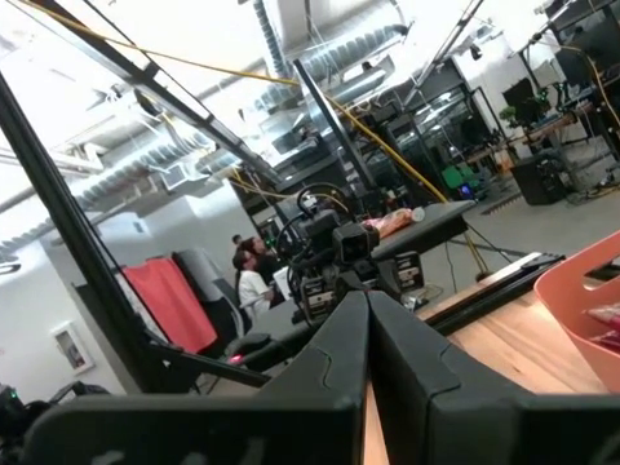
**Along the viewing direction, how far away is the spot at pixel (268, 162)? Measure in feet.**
16.2 feet

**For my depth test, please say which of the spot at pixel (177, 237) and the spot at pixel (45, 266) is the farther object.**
the spot at pixel (177, 237)

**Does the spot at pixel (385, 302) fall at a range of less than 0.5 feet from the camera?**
yes

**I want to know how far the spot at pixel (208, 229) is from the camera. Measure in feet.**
16.0 feet

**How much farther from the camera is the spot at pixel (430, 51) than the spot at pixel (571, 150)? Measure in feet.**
3.6 feet

